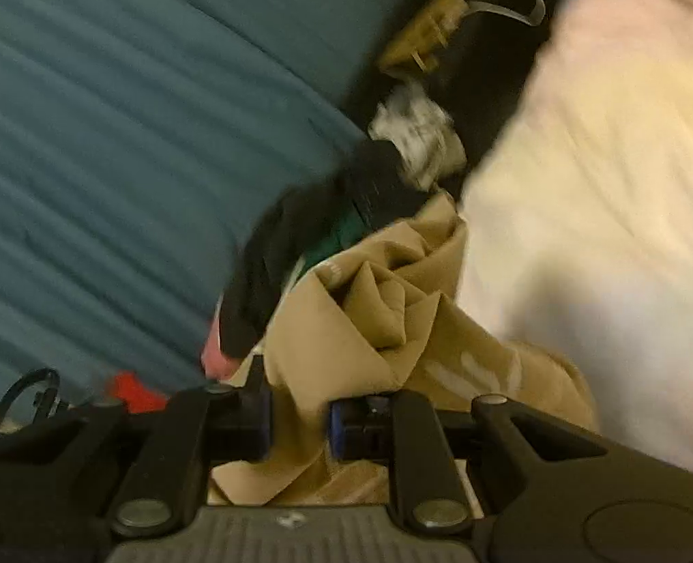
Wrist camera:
Now determine: the spot at (x=653, y=61) or the spot at (x=239, y=95), which is farther from the camera?
spot at (x=239, y=95)
Guess how far the teal curtain at (x=47, y=97) is from the lens. Use m.
1.23
Please estimate how far the spot at (x=22, y=24) lies from the spot at (x=68, y=229). Use m.
0.67
